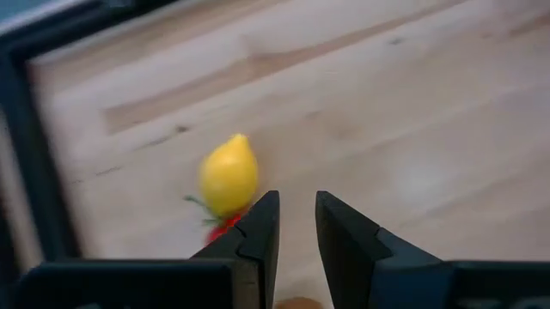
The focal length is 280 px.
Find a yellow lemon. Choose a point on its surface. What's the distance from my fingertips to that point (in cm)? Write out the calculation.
Where the fingertips would meet: at (303, 205), depth ≈ 11.0 cm
Yellow lemon: at (228, 174), depth ≈ 20.1 cm
Ahead = object depth − fingertip depth = 20.1 − 11.0 = 9.1 cm
Right of the fingertips ≈ -4.5 cm
Down from the fingertips ≈ -0.6 cm
Total distance = √(ahead² + right² + down²) = √(9.1² + (-4.5)² + (-0.6)²) = 10.2 cm
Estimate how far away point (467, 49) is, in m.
0.23
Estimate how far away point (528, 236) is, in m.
0.21
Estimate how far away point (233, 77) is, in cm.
23.8
